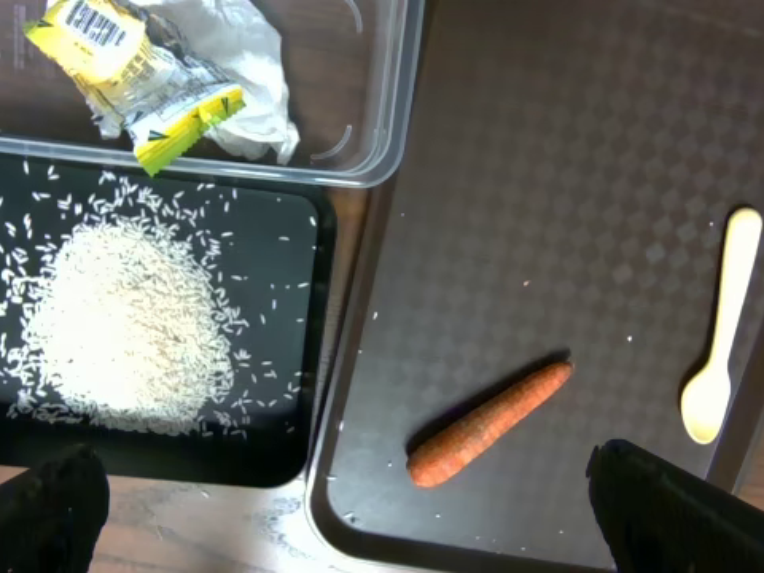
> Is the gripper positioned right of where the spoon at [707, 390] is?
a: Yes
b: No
b
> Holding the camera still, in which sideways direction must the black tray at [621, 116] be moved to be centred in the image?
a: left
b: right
a
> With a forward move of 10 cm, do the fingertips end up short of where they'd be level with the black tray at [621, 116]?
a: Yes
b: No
a
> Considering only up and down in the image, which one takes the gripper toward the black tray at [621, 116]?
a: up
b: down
a
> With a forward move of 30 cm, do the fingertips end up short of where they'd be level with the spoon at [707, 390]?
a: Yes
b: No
b
